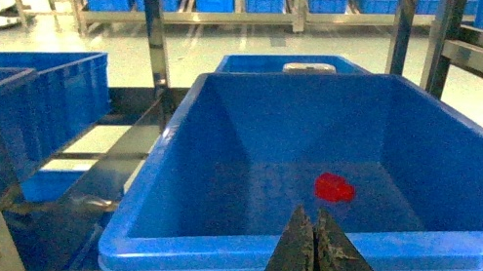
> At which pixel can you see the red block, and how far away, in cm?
(334, 188), 60.8 cm
